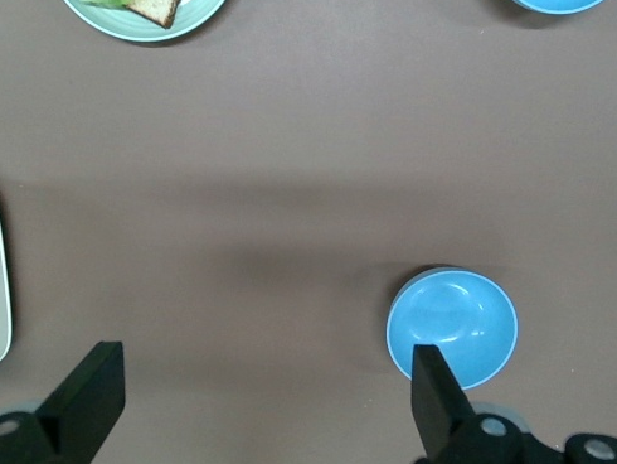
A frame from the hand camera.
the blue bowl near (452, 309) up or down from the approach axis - down
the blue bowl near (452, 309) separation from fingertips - 429 mm
